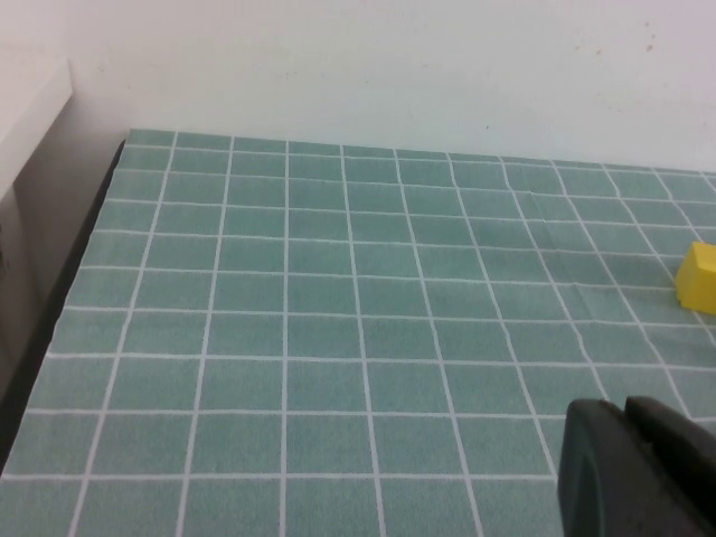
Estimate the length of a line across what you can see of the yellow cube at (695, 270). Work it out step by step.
True span ~ 4.9 cm
Edge pixels: (695, 242), (695, 309)
Span in pixels = 309 - 242 = 67 px
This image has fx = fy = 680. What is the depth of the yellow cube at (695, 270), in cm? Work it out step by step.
Depth = focal length * true span / span in pixels = 680 * 4.9 / 67 = 49.7 cm
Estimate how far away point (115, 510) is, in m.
0.325
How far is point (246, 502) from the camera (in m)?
0.335
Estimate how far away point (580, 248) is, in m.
0.540
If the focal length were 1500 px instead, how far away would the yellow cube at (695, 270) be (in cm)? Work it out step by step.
Depth = focal length * true span / span in pixels = 1500 * 4.9 / 67 = 109.7 cm
